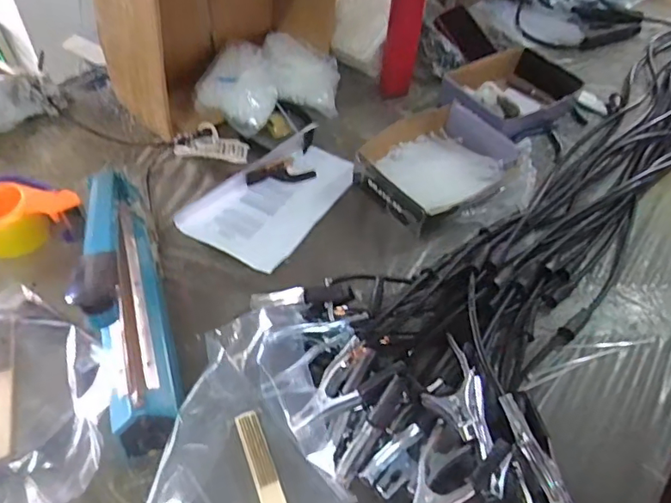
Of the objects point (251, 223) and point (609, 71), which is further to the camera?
point (609, 71)

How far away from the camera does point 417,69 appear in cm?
110.2

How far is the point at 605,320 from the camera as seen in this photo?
76.8 cm

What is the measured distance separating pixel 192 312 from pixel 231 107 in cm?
41.5

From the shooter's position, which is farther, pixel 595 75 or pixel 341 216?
pixel 595 75

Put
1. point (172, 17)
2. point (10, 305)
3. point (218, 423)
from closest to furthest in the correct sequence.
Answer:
point (218, 423)
point (10, 305)
point (172, 17)

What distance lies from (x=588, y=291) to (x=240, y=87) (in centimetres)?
67.7

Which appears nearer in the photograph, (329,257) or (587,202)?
(329,257)

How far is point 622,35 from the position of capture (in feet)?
4.002

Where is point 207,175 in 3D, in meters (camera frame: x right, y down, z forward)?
(-0.219, -0.129, 0.907)

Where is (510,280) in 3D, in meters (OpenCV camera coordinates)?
(0.248, 0.042, 0.744)

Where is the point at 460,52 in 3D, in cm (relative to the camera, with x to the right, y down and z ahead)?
(26.8, -42.7, 113.8)

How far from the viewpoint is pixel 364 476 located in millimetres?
581

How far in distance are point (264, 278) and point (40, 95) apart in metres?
0.580

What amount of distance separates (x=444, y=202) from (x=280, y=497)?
1.621 feet

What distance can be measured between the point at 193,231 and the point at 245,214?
0.086 m

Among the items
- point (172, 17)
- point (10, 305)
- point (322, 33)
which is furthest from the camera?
point (322, 33)

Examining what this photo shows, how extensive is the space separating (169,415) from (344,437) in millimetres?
195

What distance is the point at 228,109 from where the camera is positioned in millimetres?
961

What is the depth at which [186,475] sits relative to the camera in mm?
575

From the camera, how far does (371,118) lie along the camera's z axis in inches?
43.02

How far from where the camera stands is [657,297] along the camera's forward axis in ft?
2.677

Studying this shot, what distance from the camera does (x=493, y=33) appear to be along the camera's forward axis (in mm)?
1146
